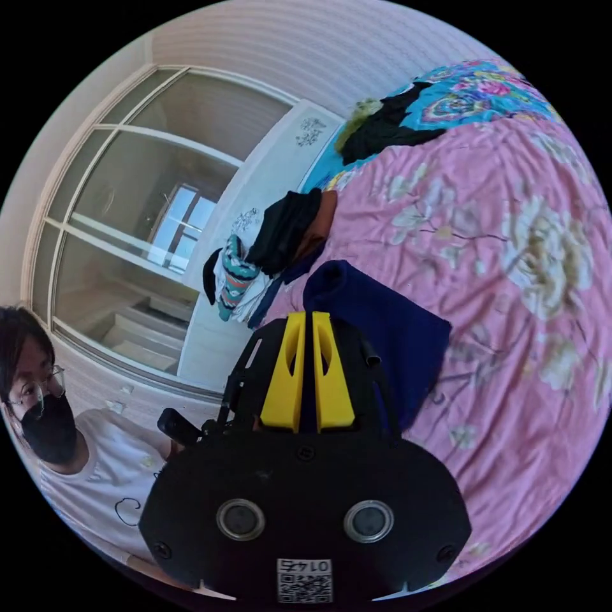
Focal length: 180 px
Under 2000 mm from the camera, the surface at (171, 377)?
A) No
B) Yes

B) Yes

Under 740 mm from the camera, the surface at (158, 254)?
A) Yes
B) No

B) No

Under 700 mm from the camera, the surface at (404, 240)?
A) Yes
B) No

A) Yes

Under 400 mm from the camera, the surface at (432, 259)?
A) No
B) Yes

B) Yes

